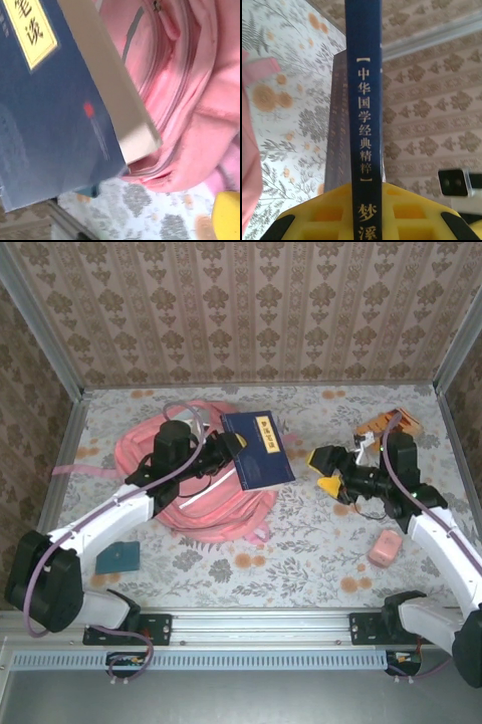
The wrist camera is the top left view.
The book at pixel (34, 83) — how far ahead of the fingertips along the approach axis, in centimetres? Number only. 9.8
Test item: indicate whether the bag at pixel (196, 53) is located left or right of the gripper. right
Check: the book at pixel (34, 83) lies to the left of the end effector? yes
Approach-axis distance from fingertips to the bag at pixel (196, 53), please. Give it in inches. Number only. 6.6
